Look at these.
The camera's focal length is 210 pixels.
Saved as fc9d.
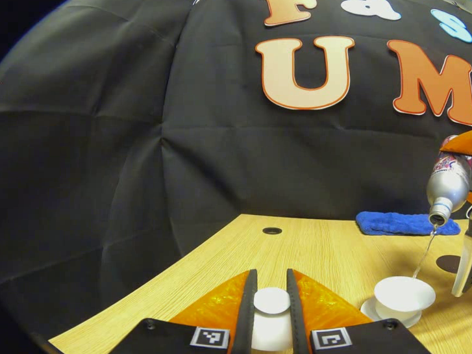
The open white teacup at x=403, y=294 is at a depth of 5.8 inches.
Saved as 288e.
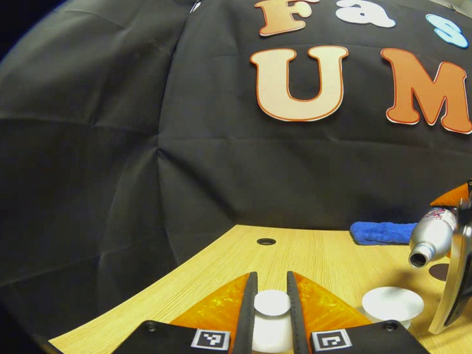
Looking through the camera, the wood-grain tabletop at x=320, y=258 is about 17.6 inches away.
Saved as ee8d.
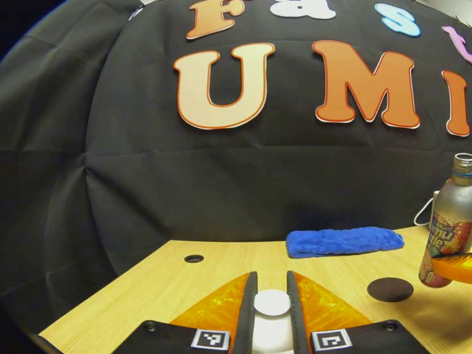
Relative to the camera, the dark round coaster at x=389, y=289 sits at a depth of 10.3 inches.
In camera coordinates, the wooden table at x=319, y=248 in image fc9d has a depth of 17.6 inches.
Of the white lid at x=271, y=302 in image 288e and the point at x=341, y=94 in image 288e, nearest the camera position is the white lid at x=271, y=302 in image 288e.
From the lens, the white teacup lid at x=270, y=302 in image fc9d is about 3.8 inches away.
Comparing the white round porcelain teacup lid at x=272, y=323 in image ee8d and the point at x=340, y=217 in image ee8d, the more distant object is the point at x=340, y=217 in image ee8d.
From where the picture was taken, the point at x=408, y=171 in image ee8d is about 19.7 inches away.
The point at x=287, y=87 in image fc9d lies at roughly 23.8 inches from the camera.
